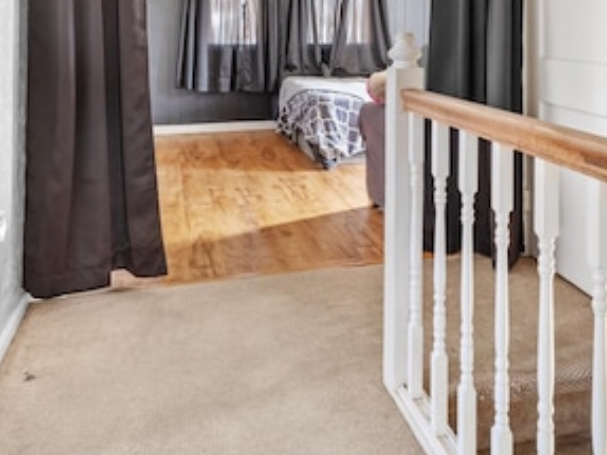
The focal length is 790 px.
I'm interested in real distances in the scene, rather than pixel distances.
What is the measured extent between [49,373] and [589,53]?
2140 millimetres

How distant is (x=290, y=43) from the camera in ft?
26.0

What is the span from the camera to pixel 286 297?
3.04 m

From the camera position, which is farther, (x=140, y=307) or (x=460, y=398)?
(x=140, y=307)

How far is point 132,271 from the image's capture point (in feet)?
10.3

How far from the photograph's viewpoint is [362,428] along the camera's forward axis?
205cm

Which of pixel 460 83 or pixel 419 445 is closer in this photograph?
pixel 419 445

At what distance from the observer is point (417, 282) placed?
6.59 feet

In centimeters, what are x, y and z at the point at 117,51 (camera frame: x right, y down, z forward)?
(-69, -66, 298)

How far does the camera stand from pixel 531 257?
341 cm

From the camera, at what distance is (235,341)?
8.66 feet

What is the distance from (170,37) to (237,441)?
6.37 meters

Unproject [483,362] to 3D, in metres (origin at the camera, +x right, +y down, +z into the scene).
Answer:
(0.53, 0.40, 2.32)

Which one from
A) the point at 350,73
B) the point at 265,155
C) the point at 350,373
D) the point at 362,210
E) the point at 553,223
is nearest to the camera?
the point at 553,223

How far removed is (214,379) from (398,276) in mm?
641

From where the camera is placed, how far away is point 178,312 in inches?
115

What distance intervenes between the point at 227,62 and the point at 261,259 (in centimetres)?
459

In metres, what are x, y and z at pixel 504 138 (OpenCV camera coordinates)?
(0.38, -0.17, 1.46)

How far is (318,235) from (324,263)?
0.50m

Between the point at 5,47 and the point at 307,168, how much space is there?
3.53 metres

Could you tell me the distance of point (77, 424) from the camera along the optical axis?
2132 mm

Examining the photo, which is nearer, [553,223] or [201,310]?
[553,223]

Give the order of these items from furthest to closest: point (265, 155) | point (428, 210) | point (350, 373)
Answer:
point (265, 155) → point (428, 210) → point (350, 373)
